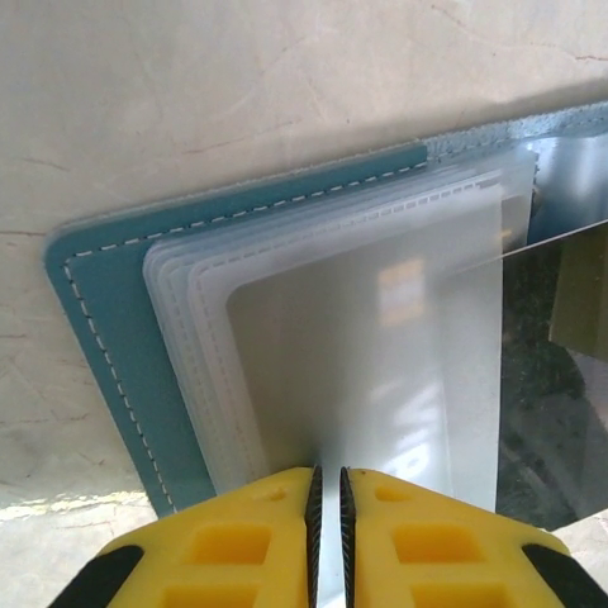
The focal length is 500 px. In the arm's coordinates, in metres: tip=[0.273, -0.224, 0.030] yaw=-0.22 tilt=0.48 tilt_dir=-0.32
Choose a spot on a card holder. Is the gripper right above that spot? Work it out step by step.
Card holder: pixel (108, 318)
Going straight down, the gripper lands at: (327, 488)
Offset right in the picture ~ -0.031 m
Offset up in the picture ~ 0.040 m
Picture right, in the arm's axes = (cos(yaw), sin(yaw)) = (cos(-0.22), sin(-0.22)) = (0.976, -0.218)
Picture up, in the arm's axes = (-sin(yaw), cos(yaw)) = (0.218, 0.976)
Move = offset right * picture right + offset up * picture up = -0.031 * (0.976, -0.218) + 0.040 * (0.218, 0.976) = (-0.022, 0.046) m
Target = tip + move = (0.273, -0.224) + (-0.022, 0.046) = (0.251, -0.178) m
Length of the move = sqrt((-0.022)**2 + 0.046**2) = 0.051 m
Lined up (within 0.02 m)? 0.051 >= 0.02, so no
